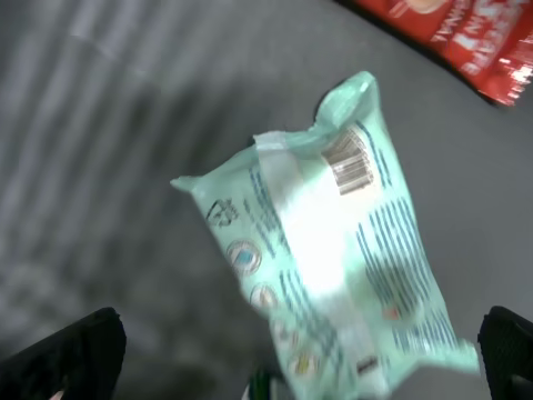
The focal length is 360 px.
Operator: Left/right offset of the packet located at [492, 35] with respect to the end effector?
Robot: Right by 6.9 centimetres
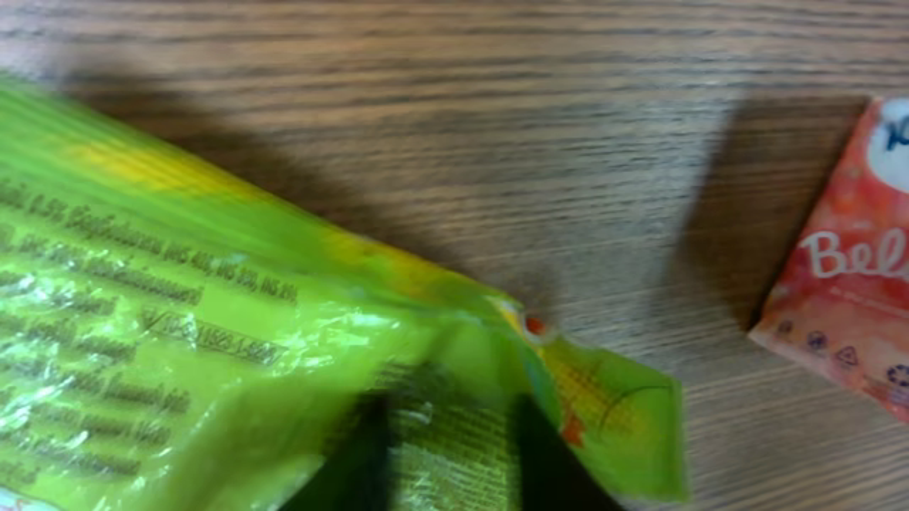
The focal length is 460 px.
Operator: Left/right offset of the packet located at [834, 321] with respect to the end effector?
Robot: Right by 9.6 centimetres
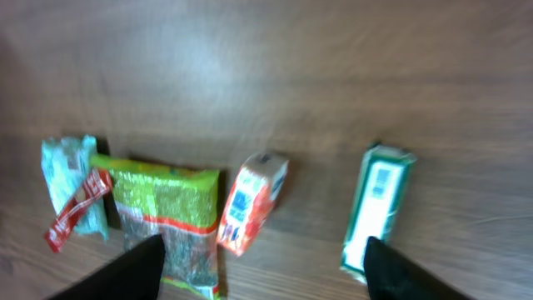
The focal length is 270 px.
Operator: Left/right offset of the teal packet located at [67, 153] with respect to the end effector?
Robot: Left by 22.6 centimetres
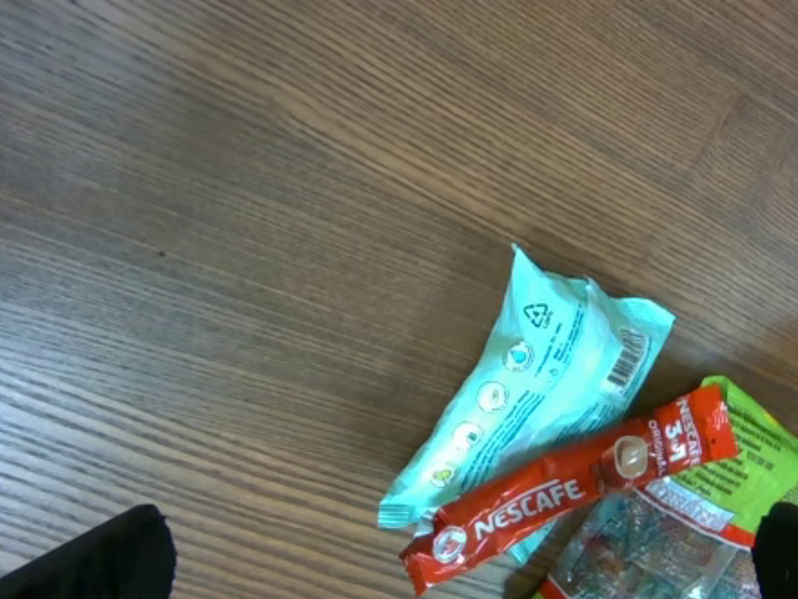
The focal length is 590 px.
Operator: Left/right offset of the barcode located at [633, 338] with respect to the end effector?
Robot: Right by 6.9 centimetres
